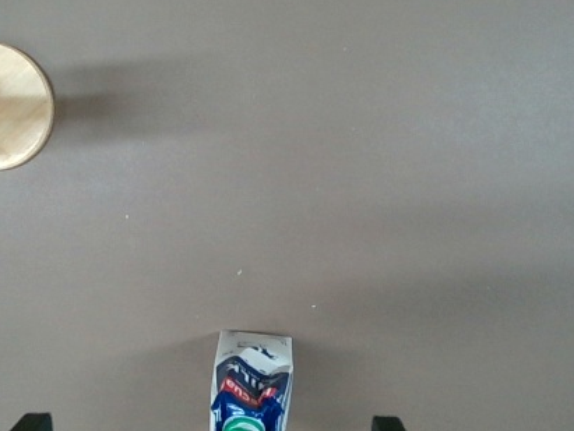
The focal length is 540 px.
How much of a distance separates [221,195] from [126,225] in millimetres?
103

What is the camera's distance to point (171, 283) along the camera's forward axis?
557 mm

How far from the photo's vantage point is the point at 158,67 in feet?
1.776

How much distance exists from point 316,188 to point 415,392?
244 mm

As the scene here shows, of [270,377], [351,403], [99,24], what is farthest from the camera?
[351,403]

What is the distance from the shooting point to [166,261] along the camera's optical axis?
55.5 centimetres

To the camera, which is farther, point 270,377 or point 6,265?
point 6,265

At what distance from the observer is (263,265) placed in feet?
1.843

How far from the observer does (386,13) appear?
553mm

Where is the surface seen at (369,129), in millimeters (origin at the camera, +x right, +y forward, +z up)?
(82, 559, 87)

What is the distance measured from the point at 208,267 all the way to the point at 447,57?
32.0cm

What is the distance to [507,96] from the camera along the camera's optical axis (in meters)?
0.567

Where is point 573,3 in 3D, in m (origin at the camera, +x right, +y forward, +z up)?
(0.281, 0.565, 0.209)

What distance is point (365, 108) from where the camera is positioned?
1.829 ft

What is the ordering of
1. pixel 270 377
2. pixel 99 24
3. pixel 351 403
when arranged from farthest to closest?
pixel 351 403
pixel 99 24
pixel 270 377

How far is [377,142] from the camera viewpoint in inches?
22.08

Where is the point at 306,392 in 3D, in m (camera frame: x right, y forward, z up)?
(0.021, 0.575, -0.191)

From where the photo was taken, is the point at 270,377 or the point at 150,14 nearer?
the point at 270,377

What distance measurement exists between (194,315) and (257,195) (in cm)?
14.2

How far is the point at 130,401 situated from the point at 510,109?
498 millimetres

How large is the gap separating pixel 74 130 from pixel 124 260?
5.58 inches

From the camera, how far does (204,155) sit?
1.805 ft
